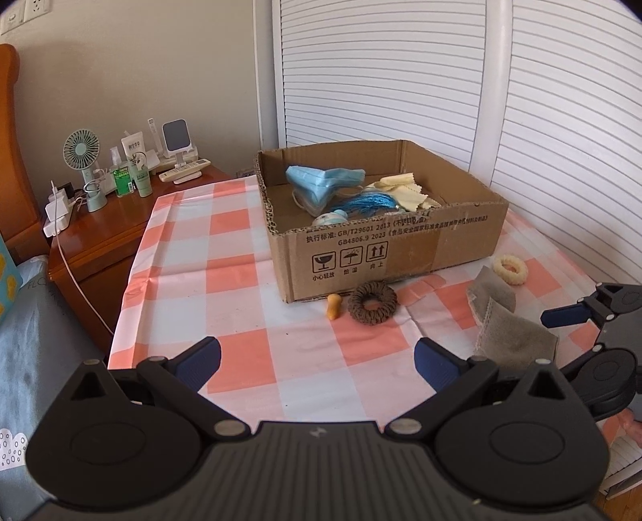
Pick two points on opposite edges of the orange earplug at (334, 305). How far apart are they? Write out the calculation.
Actual size ≈ 2.3 cm
Endpoints: (333, 320), (335, 293)
Size in pixels = √((335 - 333)² + (320 - 293)²) = 27 px
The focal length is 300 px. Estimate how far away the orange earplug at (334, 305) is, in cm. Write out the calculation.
Depth = focal length · actual size / size in pixels = 300 · 2.3 / 27 = 25.6 cm
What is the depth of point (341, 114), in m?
0.753
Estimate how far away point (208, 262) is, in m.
0.320
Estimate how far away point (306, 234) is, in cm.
22.4
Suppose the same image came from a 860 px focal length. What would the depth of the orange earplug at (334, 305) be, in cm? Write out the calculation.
Depth = focal length · actual size / size in pixels = 860 · 2.3 / 27 = 73.3 cm
